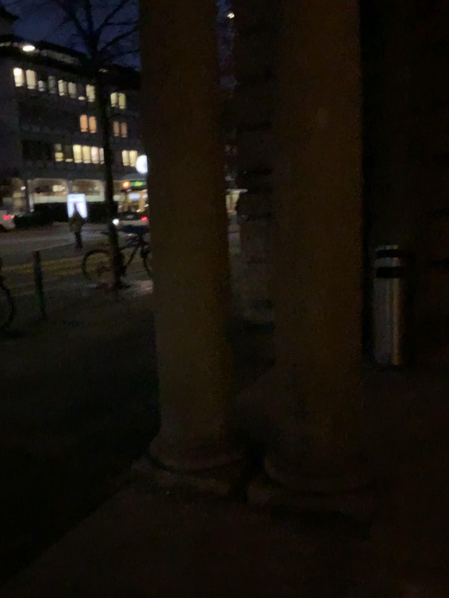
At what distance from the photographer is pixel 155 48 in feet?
9.29

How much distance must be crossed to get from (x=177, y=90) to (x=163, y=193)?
488mm

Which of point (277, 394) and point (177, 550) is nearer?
point (177, 550)

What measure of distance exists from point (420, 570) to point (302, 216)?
1529 mm

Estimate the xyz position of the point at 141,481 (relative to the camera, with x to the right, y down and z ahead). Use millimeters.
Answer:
(-440, 962, 3133)

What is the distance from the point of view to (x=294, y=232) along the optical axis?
2.72 m

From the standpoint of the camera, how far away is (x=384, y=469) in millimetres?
3165

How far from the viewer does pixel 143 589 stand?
2.29 m

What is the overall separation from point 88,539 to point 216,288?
1.30 metres

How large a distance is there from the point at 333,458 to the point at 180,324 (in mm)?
988

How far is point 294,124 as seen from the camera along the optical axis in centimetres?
265

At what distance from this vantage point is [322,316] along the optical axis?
8.82 ft

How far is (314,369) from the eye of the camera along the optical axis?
9.02 feet

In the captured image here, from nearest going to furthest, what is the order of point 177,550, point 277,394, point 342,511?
point 177,550 < point 342,511 < point 277,394

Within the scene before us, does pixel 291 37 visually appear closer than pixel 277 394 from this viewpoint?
Yes

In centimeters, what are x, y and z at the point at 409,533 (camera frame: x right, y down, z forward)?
(80, 101, 257)

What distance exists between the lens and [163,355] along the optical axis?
3.10 m

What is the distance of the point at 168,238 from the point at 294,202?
26.3 inches

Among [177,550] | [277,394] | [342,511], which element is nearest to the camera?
[177,550]

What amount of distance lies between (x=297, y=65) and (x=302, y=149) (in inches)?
14.1

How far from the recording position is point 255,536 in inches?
103

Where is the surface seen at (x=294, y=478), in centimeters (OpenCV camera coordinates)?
(34, 88, 291)

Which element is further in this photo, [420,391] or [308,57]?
[420,391]
